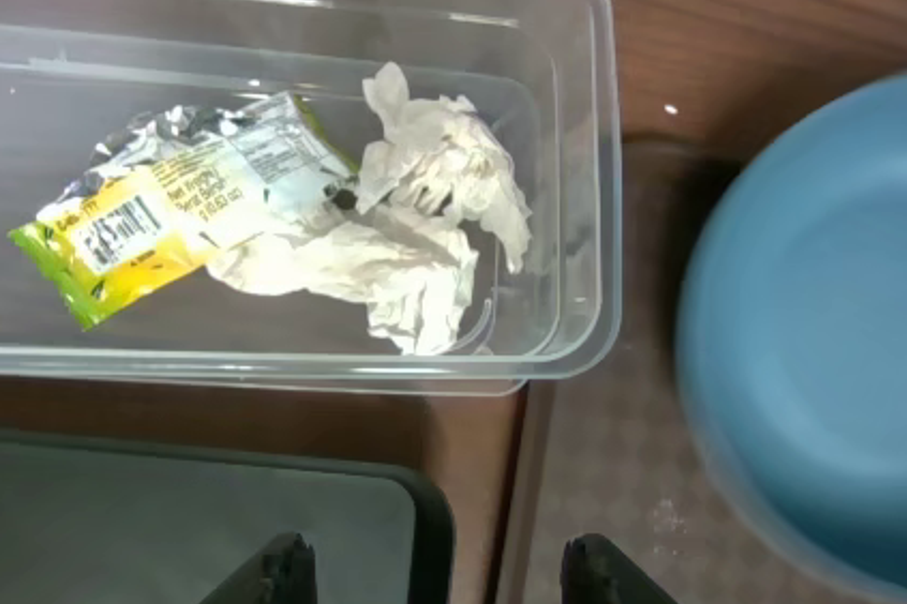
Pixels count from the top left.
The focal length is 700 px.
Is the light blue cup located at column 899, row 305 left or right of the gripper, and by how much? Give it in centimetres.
Something like 21 cm to the right.
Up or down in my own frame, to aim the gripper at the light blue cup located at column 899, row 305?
Shift down.
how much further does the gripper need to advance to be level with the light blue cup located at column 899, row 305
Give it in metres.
Approx. 0.22 m.
